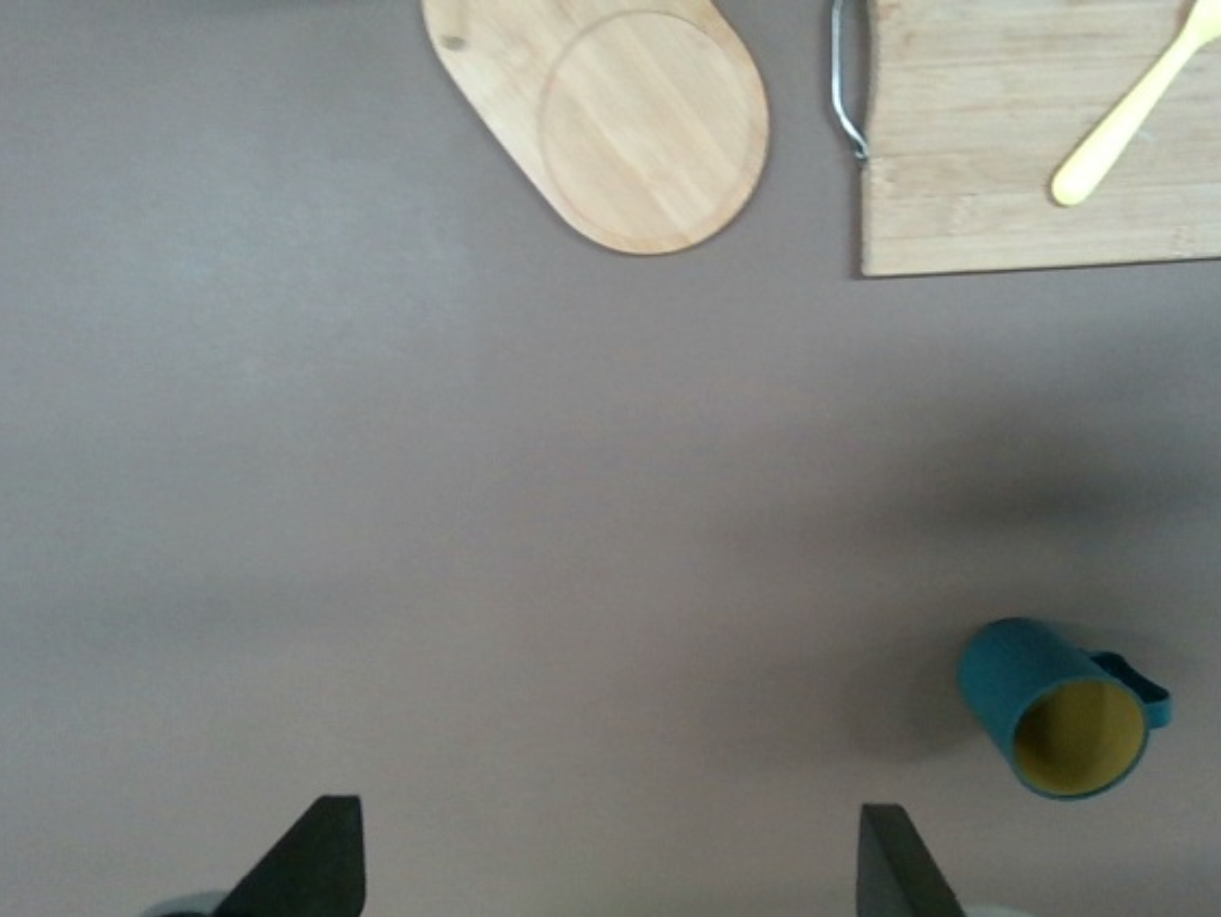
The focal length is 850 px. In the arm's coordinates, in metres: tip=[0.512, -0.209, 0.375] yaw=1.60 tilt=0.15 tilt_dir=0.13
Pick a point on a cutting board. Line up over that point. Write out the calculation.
Cutting board: at (626, 107)
Spot straight below the gripper: (639, 488)
Gap right in the image ≈ 0.000 m
Gap up in the image ≈ 0.221 m
Image right, in the arm's axes = (cos(yaw), sin(yaw)) = (cos(1.60), sin(1.60)) = (-0.029, 1.000)
Image up, in the arm's axes = (-sin(yaw), cos(yaw)) = (-1.000, -0.029)
Move = gap right × image right + gap up × image up = 0.000 × (-0.029, 1.000) + 0.221 × (-1.000, -0.029) = (-0.221, -0.006) m
Target = tip + move = (0.512, -0.209) + (-0.221, -0.006) = (0.291, -0.215) m
Length of the move = √((-0.221)² + (-0.006)²) = 0.221 m
Already lined up (within 0.02 m)? 0.221 ≥ 0.02, so no
